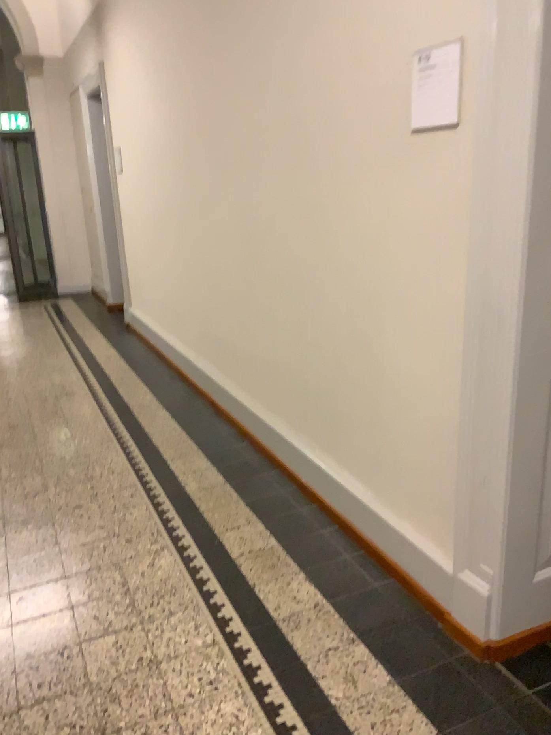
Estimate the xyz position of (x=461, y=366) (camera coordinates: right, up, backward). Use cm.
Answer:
(52, 0, -175)

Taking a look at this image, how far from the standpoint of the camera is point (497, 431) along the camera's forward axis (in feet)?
5.71

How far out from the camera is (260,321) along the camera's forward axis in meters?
3.26

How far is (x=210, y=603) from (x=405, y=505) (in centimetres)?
76

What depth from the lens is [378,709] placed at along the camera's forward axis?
1.69 meters

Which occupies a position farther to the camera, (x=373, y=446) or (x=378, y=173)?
(x=373, y=446)

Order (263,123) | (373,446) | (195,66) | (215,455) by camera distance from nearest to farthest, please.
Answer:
1. (373,446)
2. (263,123)
3. (215,455)
4. (195,66)

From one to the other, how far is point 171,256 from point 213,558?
9.15ft

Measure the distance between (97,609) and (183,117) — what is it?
301cm

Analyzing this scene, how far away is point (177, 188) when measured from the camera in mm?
4377

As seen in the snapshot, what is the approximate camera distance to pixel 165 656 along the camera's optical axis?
197 cm

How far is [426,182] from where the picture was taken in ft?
6.14

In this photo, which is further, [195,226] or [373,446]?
[195,226]

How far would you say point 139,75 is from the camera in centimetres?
475

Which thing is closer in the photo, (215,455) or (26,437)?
(215,455)

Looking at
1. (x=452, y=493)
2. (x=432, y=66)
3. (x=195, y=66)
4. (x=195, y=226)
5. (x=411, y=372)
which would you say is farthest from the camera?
(x=195, y=226)

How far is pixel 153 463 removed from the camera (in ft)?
10.8

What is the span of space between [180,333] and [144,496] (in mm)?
2052

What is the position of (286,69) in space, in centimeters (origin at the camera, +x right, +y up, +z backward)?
(5, 123, -259)

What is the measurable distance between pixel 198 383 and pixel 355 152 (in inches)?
101

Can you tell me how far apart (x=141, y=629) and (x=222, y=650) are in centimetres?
29

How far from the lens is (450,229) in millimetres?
1813

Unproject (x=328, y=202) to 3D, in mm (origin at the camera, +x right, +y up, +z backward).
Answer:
(207, 639, -2437)
